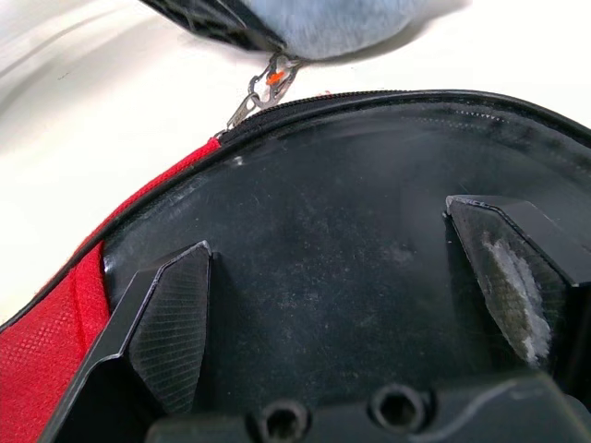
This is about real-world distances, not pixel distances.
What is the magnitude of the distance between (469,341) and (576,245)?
1.30 inches

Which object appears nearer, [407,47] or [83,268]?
[83,268]

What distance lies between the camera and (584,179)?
0.324 ft

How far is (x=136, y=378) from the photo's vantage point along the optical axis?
0.06 m

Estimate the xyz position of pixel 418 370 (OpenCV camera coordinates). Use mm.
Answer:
(30, 35, 83)

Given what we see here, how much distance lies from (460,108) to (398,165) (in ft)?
0.09

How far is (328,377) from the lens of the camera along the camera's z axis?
0.09 metres

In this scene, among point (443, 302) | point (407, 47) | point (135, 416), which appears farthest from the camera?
point (407, 47)

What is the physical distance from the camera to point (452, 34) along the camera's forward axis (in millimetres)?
157

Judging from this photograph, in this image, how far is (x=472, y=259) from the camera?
0.09m

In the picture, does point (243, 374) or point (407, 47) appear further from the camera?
point (407, 47)

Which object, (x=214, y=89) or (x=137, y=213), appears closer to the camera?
(x=137, y=213)

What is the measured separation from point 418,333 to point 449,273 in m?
0.02

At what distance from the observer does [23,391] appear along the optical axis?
8.9cm

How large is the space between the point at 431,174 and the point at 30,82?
0.690ft

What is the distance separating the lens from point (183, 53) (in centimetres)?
17.8

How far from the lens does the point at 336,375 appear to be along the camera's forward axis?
87 millimetres

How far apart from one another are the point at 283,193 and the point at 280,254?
0.02m

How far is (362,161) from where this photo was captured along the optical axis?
0.12 m

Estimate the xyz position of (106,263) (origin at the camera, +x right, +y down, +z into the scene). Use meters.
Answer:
(-0.055, 0.013, 0.108)

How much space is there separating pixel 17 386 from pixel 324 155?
4.16 inches

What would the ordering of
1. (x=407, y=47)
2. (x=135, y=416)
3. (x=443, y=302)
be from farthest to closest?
(x=407, y=47), (x=443, y=302), (x=135, y=416)

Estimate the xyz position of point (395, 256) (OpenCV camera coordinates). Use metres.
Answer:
(0.028, 0.010, 0.099)
